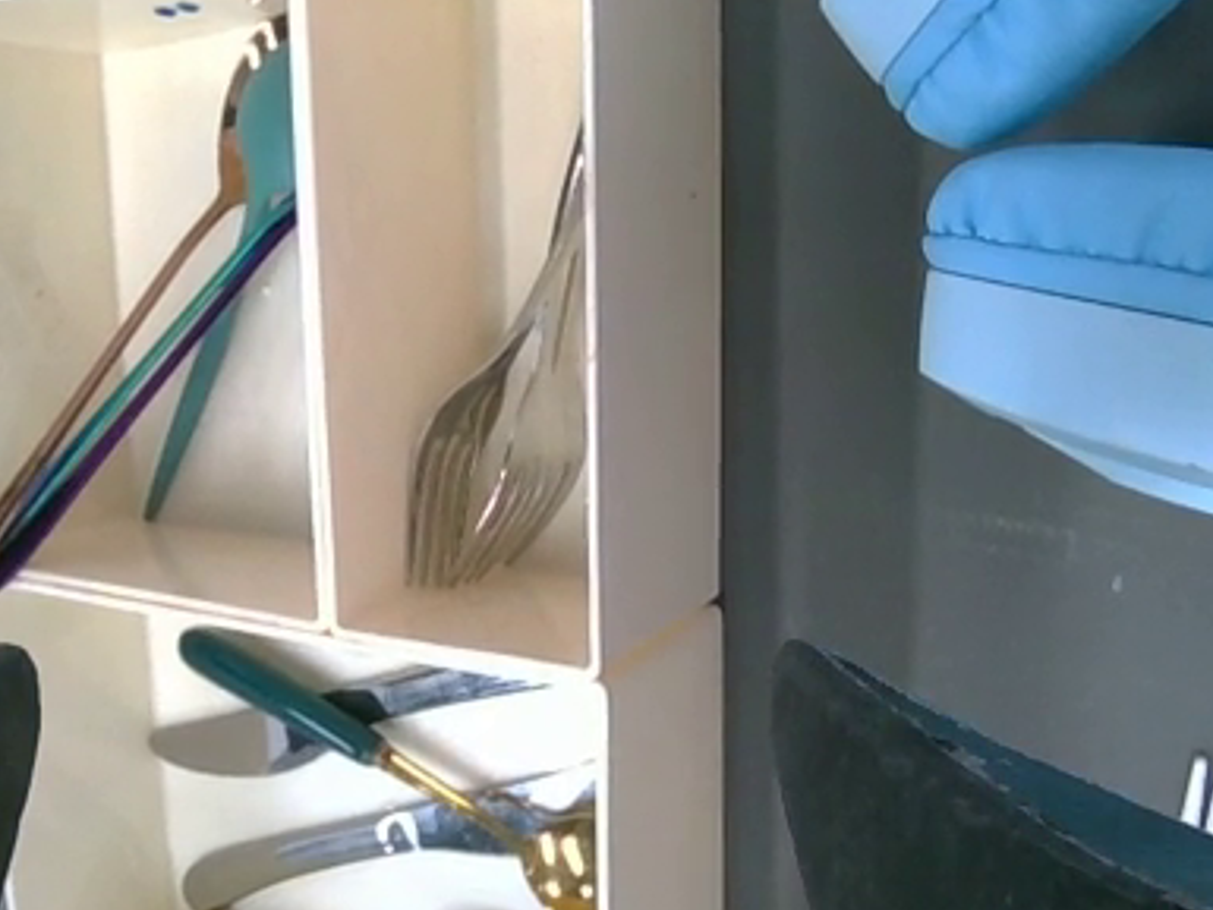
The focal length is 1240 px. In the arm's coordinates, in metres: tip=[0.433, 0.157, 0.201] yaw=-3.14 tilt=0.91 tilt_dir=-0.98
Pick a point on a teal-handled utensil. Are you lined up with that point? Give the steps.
Teal-handled utensil: pixel (266, 108)
Spot straight below the gripper: (844, 490)
Error right in the image ≈ -0.159 m
Error up in the image ≈ 0.097 m
Image right, in the arm's axes = (cos(yaw), sin(yaw)) = (cos(-3.14), sin(-3.14)) = (-1.000, -0.002)
Image up, in the arm's axes = (-sin(yaw), cos(yaw)) = (0.002, -1.000)
Move = error right × image right + error up × image up = -0.159 × (-1.000, -0.002) + 0.097 × (0.002, -1.000) = (0.159, -0.097) m
Target = tip + move = (0.433, 0.157) + (0.159, -0.097) = (0.592, 0.060) m
Length of the move = √(0.159² + (-0.097)²) = 0.186 m
Lined up (within 0.02 m)? 0.186 ≥ 0.02, so no
